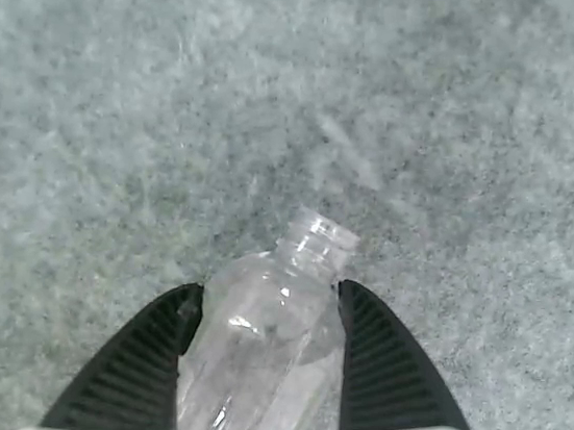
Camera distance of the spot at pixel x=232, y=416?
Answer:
13.7 centimeters
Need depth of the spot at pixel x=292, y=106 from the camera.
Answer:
12.7 centimeters
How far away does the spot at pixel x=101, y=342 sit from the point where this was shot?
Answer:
13.4 centimeters
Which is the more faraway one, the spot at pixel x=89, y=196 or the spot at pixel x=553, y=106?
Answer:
the spot at pixel x=553, y=106
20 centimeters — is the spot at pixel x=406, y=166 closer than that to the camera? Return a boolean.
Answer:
true
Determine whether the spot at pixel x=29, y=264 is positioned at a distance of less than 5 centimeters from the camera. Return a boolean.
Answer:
false
